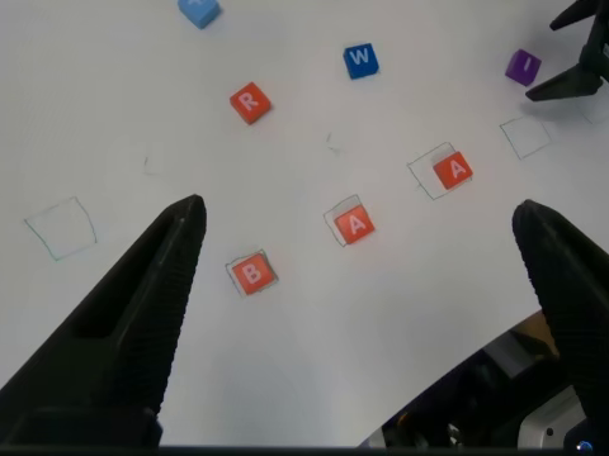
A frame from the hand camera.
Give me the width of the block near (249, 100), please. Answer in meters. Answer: Something like 0.032 meters.
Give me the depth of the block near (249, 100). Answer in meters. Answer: 0.410 meters or so.
